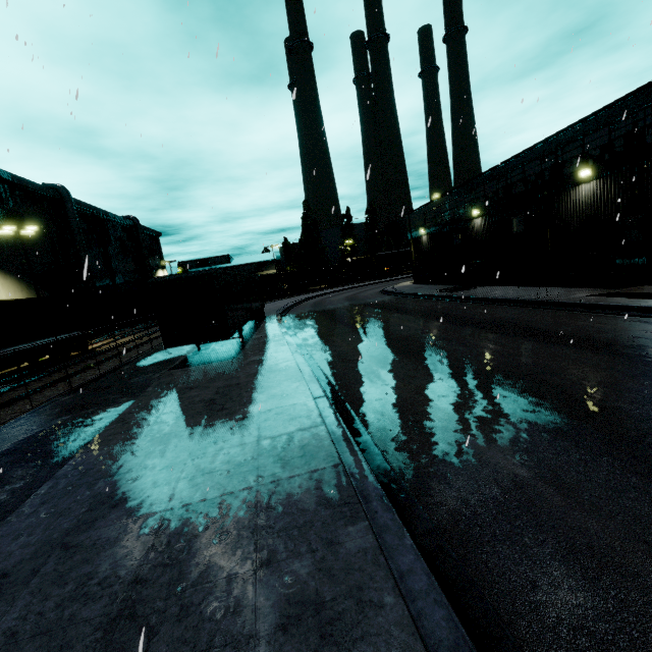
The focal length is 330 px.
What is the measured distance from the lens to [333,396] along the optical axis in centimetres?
807

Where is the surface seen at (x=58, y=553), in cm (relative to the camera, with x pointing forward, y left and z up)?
(397, 325, -277)

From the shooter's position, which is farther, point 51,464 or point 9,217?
point 9,217

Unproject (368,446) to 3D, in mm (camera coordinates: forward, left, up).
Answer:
(5570, -722, -2063)

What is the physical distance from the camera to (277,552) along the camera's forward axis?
3455 millimetres

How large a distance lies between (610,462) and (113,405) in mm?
12850

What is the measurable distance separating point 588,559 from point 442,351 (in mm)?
7675

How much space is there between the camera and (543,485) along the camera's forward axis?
13.6 feet

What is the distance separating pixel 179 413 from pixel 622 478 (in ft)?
27.5

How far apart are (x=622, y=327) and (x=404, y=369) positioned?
22.9 feet

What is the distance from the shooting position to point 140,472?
5578 millimetres

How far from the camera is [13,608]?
130 inches

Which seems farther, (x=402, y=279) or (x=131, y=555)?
(x=402, y=279)

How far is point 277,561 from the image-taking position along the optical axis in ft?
11.0

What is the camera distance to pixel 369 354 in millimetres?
11766

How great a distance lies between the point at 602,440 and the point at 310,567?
4.60 m

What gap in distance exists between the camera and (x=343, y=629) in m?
2.61

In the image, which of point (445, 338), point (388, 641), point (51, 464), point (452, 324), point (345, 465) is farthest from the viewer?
point (452, 324)

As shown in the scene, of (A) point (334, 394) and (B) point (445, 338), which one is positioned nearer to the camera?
(A) point (334, 394)

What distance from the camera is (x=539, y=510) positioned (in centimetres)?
377

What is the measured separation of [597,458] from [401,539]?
3.17m

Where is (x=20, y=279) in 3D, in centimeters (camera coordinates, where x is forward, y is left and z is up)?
(2838, 2656, 403)

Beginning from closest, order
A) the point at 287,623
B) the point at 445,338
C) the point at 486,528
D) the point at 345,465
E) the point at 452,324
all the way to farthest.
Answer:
1. the point at 287,623
2. the point at 486,528
3. the point at 345,465
4. the point at 445,338
5. the point at 452,324
